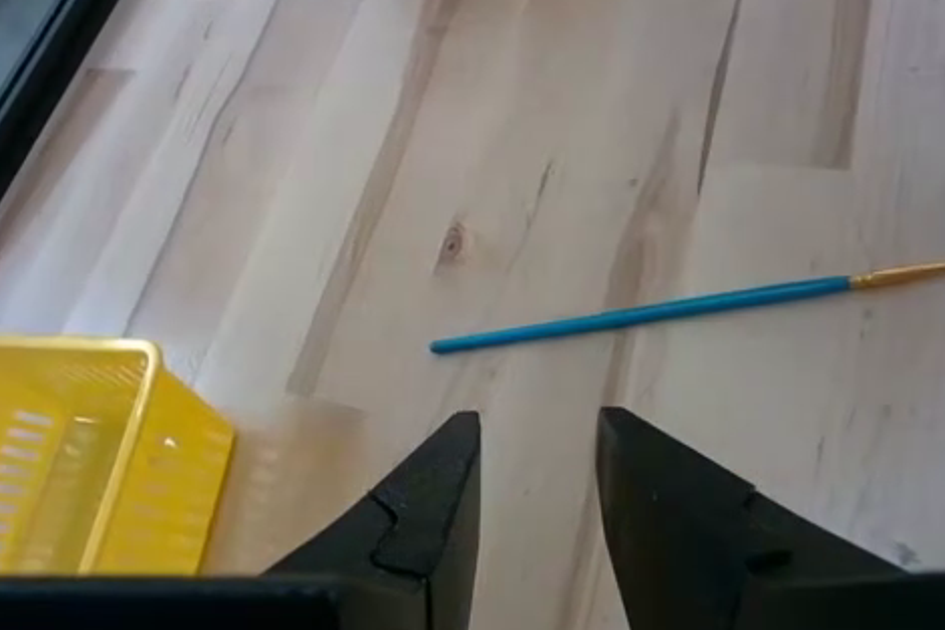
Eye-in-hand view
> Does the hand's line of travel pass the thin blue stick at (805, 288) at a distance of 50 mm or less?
no
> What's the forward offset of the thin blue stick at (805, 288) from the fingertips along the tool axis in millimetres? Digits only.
90
